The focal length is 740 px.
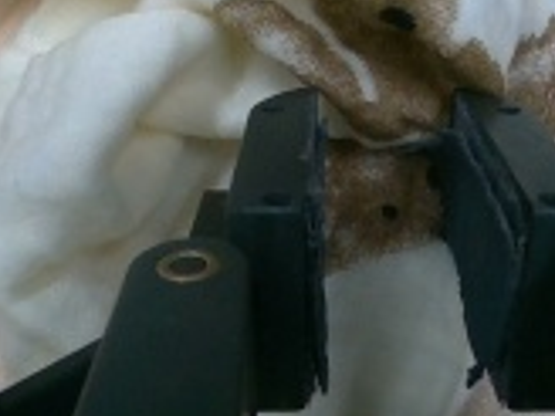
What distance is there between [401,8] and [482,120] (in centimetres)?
1.7

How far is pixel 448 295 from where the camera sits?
0.095 metres

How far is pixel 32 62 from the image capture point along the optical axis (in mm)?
102

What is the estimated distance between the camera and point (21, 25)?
0.119m

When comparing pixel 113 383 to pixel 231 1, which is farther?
pixel 231 1

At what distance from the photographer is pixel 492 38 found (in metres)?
0.094

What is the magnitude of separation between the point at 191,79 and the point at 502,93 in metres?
0.042

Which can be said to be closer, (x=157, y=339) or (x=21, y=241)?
(x=157, y=339)

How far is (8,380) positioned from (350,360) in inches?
1.70

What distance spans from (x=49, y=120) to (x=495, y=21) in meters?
0.059

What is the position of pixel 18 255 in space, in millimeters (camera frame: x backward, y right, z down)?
(-93, -31, 6)

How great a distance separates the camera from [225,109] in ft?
0.329

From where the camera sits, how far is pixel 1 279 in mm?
93

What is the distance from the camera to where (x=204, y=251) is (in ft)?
0.246

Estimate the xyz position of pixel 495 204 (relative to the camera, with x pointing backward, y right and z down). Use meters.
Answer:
(-0.079, 0.024, 0.000)

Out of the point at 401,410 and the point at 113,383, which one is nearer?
the point at 113,383

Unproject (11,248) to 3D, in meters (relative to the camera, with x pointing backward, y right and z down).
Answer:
(-0.092, -0.032, 0.005)

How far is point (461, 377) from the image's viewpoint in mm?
99

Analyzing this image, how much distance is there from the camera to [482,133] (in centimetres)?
8.7

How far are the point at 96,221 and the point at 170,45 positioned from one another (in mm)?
24

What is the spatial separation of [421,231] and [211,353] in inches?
1.68
